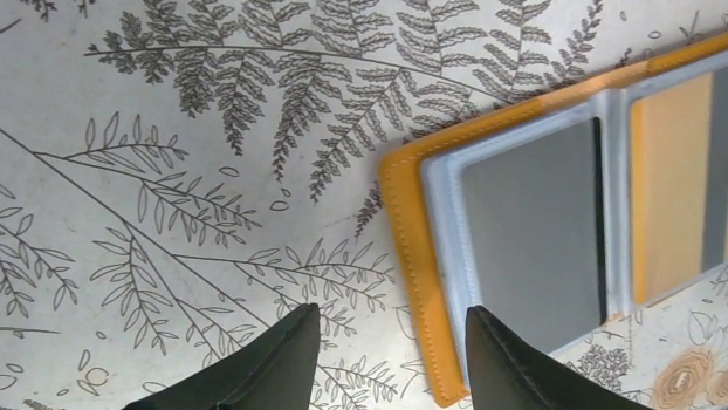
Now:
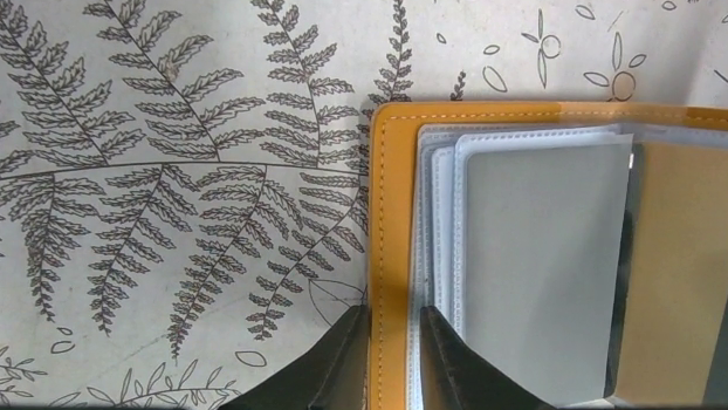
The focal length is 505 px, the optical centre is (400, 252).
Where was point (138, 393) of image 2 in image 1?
[321, 261]
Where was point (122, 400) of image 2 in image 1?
[307, 264]
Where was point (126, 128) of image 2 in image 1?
[384, 30]
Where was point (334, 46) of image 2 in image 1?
[548, 2]
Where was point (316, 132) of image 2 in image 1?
[515, 71]
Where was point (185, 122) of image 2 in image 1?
[427, 37]
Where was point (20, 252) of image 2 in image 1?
[276, 116]
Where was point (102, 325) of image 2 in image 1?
[313, 194]
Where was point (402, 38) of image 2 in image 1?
[596, 8]
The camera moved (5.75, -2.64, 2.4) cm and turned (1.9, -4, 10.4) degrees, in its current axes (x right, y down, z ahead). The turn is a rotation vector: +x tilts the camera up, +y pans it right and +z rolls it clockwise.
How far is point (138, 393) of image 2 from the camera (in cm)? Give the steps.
Same point in image 1: (321, 261)
Lens distortion: small
With the camera's turn undone = (321, 261) rotated by (-1.9, 4, -10.4) degrees = (361, 288)
Disparity in x = 361 - 138 = 223 px
Pixels from centre = 361 - 400 = -39 px
Depth = (focal length × move right - pixels from centre × move ahead) / disparity = (505 × 5.75 - (-39) × 2.4) / 223 = (2903.75 - (-93.6)) / 223 = 2997.35 / 223 = 13.4 cm
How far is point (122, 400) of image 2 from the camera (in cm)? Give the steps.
Same point in image 1: (307, 264)
Lens distortion: small
With the camera's turn undone = (307, 264) rotated by (-1.9, 4, -10.4) degrees = (348, 294)
Disparity in x = 348 - 122 = 226 px
Pixels from centre = 348 - 400 = -52 px
Depth = (focal length × move right - pixels from centre × move ahead) / disparity = (505 × 5.75 - (-52) × 2.4) / 226 = (2903.75 - (-124.8)) / 226 = 3028.55 / 226 = 13.4 cm
